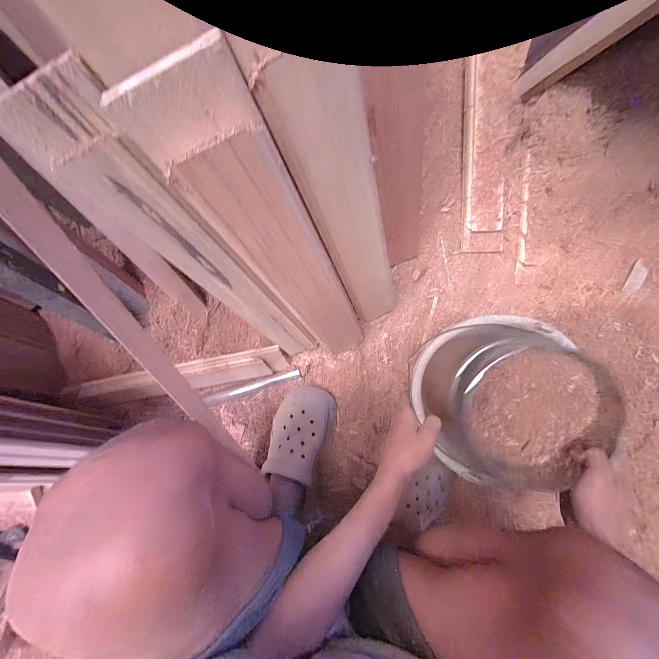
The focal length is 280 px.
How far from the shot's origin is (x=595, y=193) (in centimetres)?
50.9

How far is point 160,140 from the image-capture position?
6.78 inches

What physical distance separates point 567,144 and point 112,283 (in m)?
0.83

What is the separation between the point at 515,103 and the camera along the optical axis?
0.51 m

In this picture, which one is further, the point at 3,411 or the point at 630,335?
the point at 3,411

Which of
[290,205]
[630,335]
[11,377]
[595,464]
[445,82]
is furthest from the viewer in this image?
[11,377]

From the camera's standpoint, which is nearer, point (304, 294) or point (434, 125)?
point (304, 294)

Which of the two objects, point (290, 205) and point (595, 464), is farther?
point (595, 464)

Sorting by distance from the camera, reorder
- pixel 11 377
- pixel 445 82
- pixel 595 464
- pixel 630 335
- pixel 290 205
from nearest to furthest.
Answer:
1. pixel 290 205
2. pixel 595 464
3. pixel 630 335
4. pixel 445 82
5. pixel 11 377

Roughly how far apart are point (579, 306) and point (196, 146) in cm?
64.8

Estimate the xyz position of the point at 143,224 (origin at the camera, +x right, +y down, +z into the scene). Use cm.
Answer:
(-17.1, -9.6, 25.7)

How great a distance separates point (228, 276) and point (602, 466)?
1.578 feet

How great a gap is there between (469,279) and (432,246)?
0.10 m

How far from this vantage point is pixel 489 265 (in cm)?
53.9

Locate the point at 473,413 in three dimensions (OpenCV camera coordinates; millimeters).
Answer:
(191, 112, 372)

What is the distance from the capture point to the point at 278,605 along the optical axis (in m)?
0.28

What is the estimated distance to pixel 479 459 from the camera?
384mm

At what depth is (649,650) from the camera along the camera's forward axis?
155 millimetres

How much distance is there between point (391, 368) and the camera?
0.55m

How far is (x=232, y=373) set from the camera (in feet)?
1.81

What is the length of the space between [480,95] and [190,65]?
56.5cm

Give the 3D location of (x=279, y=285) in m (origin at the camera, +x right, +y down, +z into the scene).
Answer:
(-0.055, -0.048, 0.308)

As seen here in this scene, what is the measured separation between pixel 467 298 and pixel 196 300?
1.764 feet
